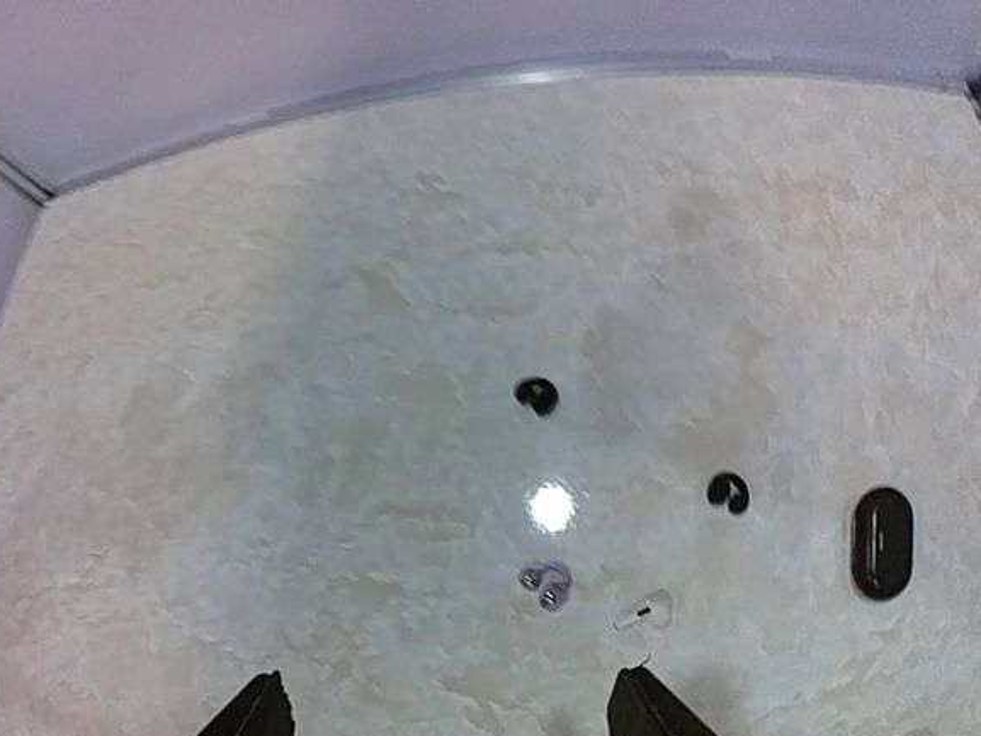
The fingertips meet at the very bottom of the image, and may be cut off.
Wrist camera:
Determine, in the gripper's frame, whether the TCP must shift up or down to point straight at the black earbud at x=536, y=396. down
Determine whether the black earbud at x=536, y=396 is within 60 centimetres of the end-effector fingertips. yep
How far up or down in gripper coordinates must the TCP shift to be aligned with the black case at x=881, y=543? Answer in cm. 9 centimetres down
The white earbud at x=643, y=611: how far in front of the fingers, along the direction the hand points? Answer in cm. ~17 centimetres
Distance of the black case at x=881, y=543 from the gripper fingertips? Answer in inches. ~12 inches
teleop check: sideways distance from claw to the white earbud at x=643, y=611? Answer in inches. 5 inches right
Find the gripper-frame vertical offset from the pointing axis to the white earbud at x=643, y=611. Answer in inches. 6 inches down
